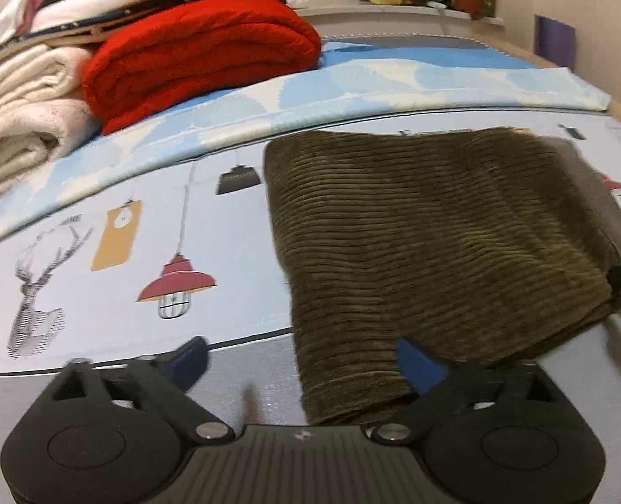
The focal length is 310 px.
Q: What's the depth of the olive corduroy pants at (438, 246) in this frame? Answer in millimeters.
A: 205
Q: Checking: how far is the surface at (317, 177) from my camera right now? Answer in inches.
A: 10.1
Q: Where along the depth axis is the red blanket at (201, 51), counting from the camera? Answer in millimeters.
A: 542
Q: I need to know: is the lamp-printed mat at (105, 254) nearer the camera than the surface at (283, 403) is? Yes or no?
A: No
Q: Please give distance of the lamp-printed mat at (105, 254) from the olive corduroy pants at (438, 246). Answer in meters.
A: 0.359
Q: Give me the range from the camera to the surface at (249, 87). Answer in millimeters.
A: 593
